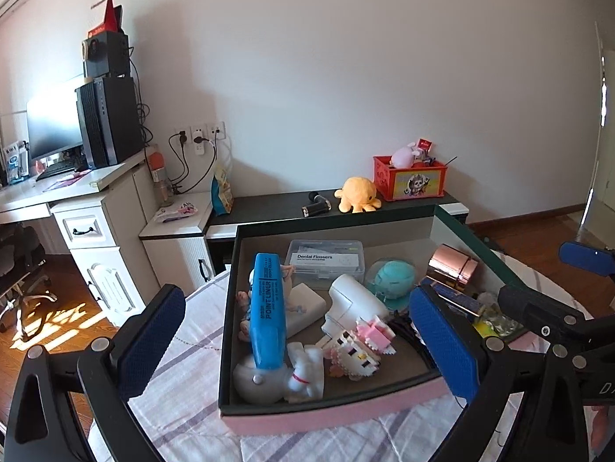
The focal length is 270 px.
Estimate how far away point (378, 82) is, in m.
1.190
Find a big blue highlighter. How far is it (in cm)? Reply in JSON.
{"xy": [267, 310], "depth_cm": 18.8}
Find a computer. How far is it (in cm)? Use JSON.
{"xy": [99, 125], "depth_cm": 84.3}
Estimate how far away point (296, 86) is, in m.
1.178
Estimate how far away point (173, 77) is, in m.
1.102
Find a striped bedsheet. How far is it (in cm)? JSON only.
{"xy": [196, 416], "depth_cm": 15.9}
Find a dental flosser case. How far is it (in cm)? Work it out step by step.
Position in the image: (326, 262)
Edges: (291, 265), (364, 265)
Size in pixels = 364 - 291 = 73 px
Actual size ≈ 8.0 cm
Distance from the camera = focal length * actual size / size in pixels = 270 * 8.0 / 73 = 29.6 cm
